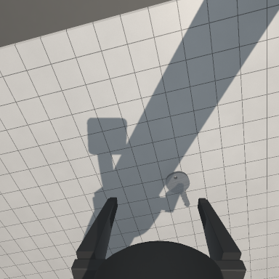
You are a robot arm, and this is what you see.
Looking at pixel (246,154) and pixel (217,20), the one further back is pixel (246,154).
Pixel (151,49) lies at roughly 16.0 centimetres from the camera.
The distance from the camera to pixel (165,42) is 15.7 centimetres.
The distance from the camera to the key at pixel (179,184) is 20.7 centimetres.
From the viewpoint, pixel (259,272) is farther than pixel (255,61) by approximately 10.4 centimetres.
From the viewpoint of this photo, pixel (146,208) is 22.8 centimetres away.
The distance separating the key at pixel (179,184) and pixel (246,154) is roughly 8.3 centimetres.
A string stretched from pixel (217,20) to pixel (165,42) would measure 4.7 centimetres.
